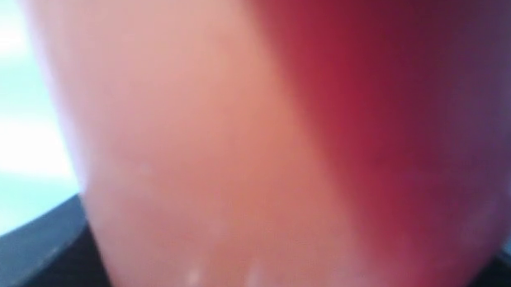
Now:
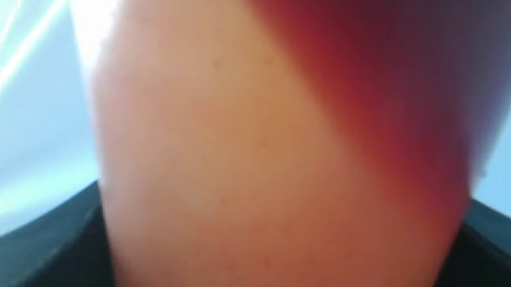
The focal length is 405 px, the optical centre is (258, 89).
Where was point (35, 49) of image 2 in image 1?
out of view
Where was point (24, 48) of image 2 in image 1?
out of view
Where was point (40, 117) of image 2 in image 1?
out of view
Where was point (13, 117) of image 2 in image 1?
out of view
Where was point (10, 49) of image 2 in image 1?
out of view
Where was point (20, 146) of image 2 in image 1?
out of view
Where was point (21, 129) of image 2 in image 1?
out of view
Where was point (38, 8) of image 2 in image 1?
out of view
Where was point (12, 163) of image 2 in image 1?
out of view
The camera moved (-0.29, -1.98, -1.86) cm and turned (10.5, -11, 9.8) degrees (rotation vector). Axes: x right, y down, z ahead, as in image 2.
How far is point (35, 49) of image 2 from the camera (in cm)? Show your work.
Match in image 1: out of view, so can't triangulate
Estimated depth ≈ 41.4 cm
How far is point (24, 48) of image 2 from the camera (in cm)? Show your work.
Match in image 1: out of view, so can't triangulate
Estimated depth ≈ 42.1 cm
